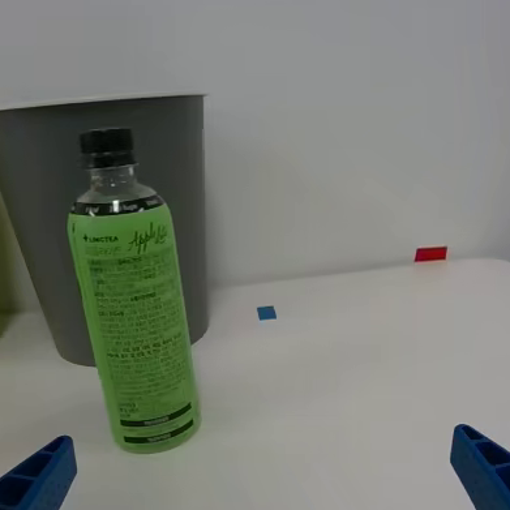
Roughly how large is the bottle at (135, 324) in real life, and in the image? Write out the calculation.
Physical size: about 20.6 cm
Endpoints: (103, 129), (157, 451)
Size in the image = sqrt((157 - 103)^2 + (451 - 129)^2) = 326 px
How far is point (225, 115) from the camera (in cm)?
57.3
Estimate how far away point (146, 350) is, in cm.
31.6
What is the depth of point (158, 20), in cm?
52.5
